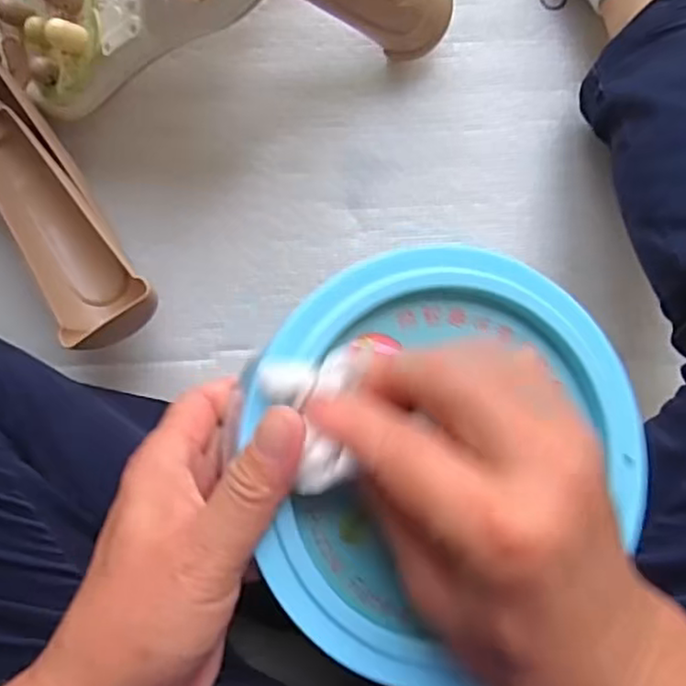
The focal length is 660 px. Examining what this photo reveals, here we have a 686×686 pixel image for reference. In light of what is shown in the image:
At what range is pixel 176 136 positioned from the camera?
0.54 meters

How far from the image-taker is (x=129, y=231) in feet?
1.74

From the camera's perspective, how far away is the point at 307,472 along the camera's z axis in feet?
0.76

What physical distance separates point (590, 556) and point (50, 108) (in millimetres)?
471

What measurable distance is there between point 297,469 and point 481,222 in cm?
38.8

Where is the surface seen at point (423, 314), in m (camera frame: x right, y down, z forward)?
(0.034, -0.012, 0.278)

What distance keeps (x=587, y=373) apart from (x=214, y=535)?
0.17 meters

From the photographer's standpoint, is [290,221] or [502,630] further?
[290,221]

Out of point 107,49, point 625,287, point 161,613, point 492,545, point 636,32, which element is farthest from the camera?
point 625,287

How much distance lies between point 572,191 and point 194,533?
457mm

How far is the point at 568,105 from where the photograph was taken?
562 millimetres

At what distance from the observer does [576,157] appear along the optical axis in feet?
1.84

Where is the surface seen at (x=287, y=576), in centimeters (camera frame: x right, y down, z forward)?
(-2.1, 8.6, 24.1)

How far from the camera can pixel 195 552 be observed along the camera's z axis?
0.734ft

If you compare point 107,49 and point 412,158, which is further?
point 412,158

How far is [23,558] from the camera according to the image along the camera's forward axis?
1.237ft

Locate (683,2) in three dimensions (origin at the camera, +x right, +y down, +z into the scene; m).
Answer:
(0.235, -0.235, 0.464)

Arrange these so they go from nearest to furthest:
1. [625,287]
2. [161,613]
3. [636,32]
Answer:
[161,613], [636,32], [625,287]

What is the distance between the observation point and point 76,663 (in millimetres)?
222

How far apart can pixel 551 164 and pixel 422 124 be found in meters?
0.12

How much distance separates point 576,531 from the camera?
196mm

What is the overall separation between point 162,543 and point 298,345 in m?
0.09

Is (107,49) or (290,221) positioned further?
(290,221)
